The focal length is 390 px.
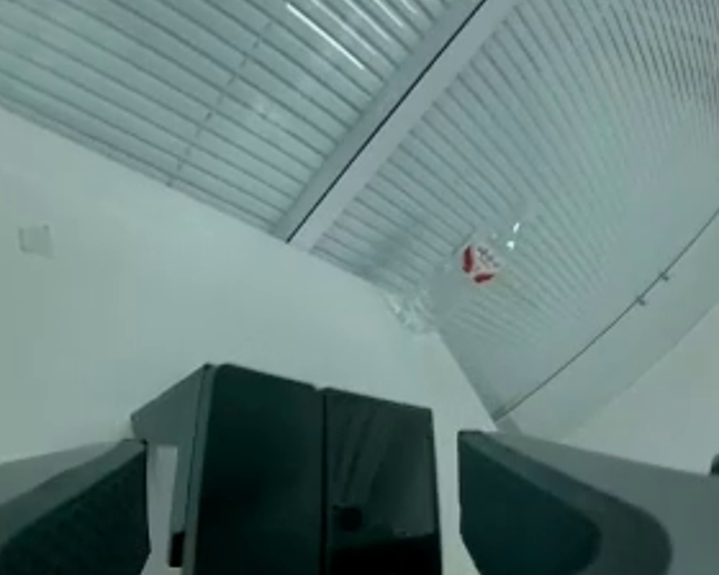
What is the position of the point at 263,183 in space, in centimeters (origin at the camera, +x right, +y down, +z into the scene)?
(-11.8, -12.9, 45.5)

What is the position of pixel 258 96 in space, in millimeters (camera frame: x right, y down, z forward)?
(-107, -209, 381)

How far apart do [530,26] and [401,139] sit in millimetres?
239

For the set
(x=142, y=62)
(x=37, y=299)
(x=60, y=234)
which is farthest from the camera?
(x=142, y=62)

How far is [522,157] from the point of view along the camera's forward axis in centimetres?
56.9

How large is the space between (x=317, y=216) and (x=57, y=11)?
36.1 centimetres

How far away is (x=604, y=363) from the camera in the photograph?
50.99 inches

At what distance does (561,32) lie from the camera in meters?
0.444

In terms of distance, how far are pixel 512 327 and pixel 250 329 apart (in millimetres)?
732

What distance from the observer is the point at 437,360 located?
559 millimetres

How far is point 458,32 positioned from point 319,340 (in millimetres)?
365

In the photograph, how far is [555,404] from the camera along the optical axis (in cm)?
134.4

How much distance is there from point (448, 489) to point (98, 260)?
1.210 ft

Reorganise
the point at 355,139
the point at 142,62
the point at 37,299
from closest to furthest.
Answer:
1. the point at 37,299
2. the point at 142,62
3. the point at 355,139

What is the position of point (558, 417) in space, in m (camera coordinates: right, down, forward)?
(0.753, 0.491, 1.389)

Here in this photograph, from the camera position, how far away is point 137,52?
0.981ft

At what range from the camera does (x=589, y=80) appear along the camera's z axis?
0.515 metres

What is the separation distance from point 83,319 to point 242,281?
168 millimetres

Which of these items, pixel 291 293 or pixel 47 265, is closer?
pixel 47 265

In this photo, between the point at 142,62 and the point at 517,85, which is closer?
the point at 142,62

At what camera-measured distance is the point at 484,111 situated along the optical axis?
0.490 metres

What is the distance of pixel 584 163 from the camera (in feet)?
2.061

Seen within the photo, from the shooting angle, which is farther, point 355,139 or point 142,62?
point 355,139
